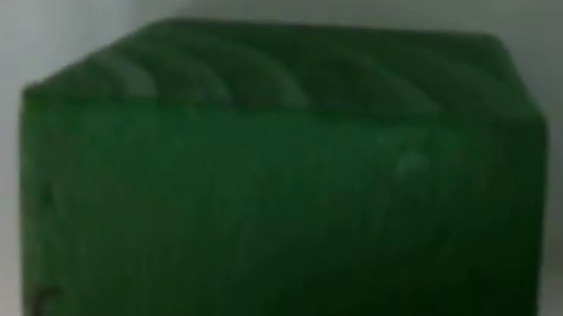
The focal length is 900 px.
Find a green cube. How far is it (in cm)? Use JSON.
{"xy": [283, 191], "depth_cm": 8.4}
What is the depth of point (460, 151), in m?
0.08
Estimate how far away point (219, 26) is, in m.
0.13
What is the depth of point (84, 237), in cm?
8.6
